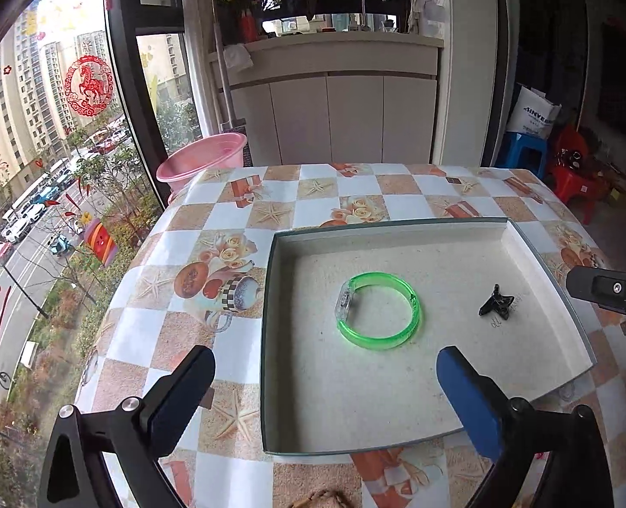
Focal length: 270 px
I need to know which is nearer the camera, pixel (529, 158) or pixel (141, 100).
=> pixel (141, 100)
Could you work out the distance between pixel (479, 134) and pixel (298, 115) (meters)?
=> 0.975 meters
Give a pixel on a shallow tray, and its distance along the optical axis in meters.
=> (267, 321), 0.203 meters
